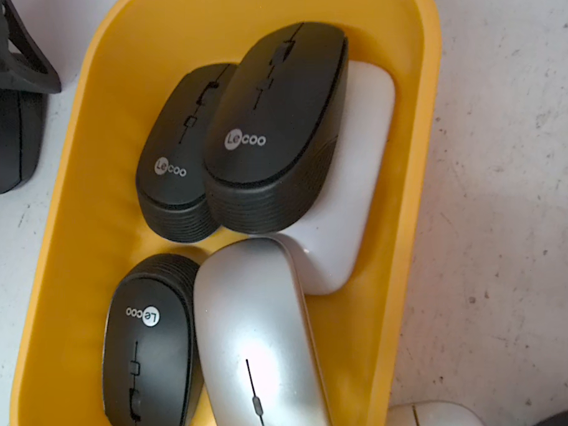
how far the storage box at (61, 261) from the surface at (446, 286)
Don't use digits.
Answer:
Nineteen centimetres.
Tell me how far into the scene the storage box at (61, 261) sits, measured from the camera. Don't use digits.
Answer:
Twenty centimetres.
What is the depth value of the surface at (533, 417)? Don't use digits.
Answer:
Eighteen centimetres.
Estimate the true distance between the surface at (464, 246) and the surface at (146, 152). Don't use digits.
Answer:
Seventeen centimetres.
The surface at (294, 79) is less than 8 centimetres from camera, true?
Answer:
No.
